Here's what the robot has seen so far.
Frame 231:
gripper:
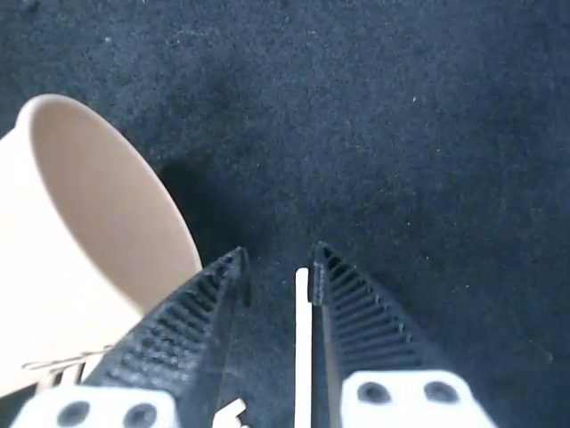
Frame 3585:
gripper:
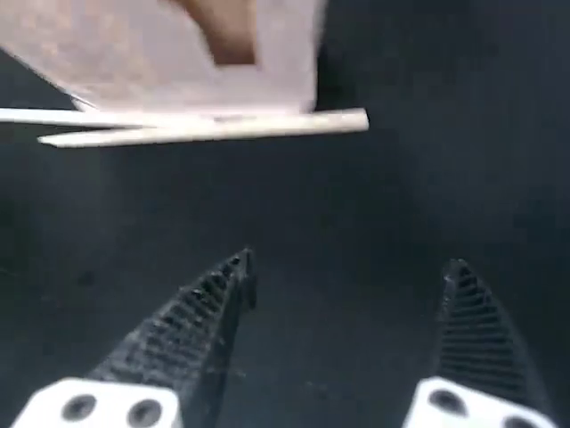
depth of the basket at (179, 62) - 0.19 m
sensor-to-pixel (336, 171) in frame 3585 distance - 0.25 m
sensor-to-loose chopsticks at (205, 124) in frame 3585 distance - 0.25 m
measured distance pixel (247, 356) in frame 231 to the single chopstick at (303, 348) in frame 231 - 0.02 m
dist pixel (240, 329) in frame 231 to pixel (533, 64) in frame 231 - 0.15 m
